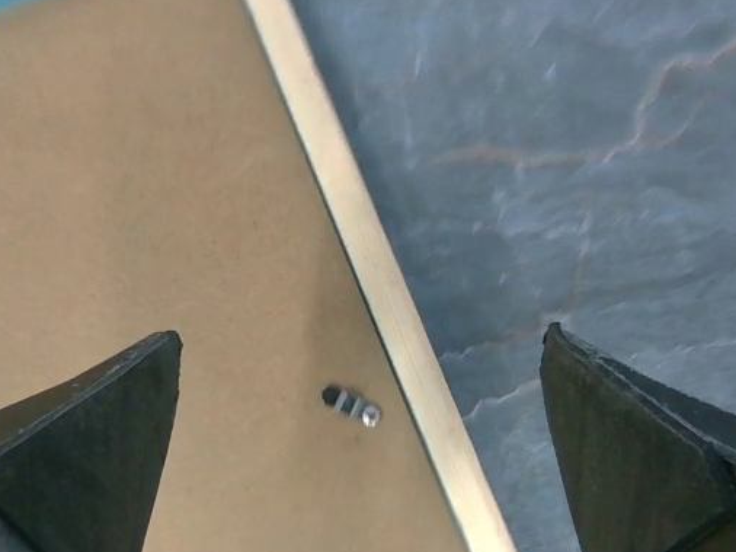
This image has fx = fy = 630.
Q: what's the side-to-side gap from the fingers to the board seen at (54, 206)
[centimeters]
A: Left 11.7 centimeters.
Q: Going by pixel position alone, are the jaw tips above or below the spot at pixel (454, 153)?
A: Below.
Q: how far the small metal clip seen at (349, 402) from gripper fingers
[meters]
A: 0.083 meters.
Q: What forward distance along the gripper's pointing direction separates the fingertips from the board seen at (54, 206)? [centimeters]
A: 8.8 centimeters.
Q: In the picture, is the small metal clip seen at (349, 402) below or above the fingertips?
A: Below.
